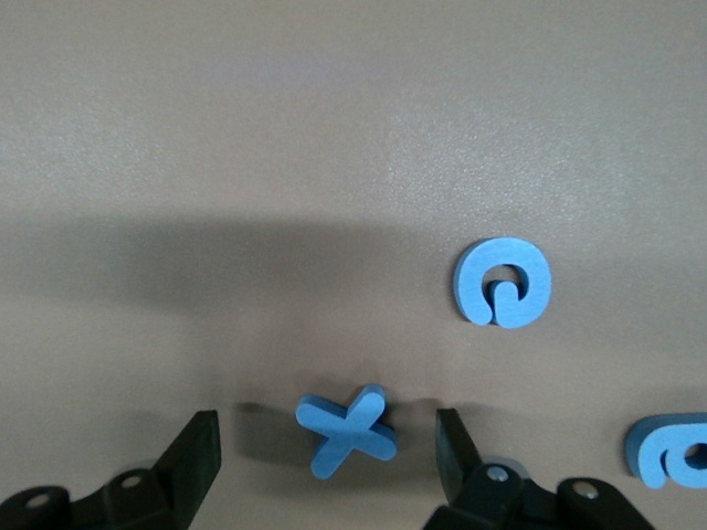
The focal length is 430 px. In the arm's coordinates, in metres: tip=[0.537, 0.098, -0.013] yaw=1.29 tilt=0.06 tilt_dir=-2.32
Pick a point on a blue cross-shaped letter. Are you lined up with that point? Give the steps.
Blue cross-shaped letter: at (349, 430)
Spot straight below the gripper: (327, 422)
Gap right in the picture ≈ 0.010 m
Gap up in the picture ≈ 0.005 m
Picture right, in the arm's axes = (cos(yaw), sin(yaw)) = (cos(1.29), sin(1.29)) = (0.277, 0.961)
Picture up, in the arm's axes = (-sin(yaw), cos(yaw)) = (-0.961, 0.277)
Move = gap right × picture right + gap up × picture up = 0.010 × (0.277, 0.961) + 0.005 × (-0.961, 0.277) = (-0.002, 0.011) m
Target = tip + move = (0.537, 0.098) + (-0.002, 0.011) = (0.535, 0.109) m
Distance to move = √((-0.002)² + 0.011²) = 0.011 m
Lined up (within 0.02 m)? 0.011 < 0.02, so yes
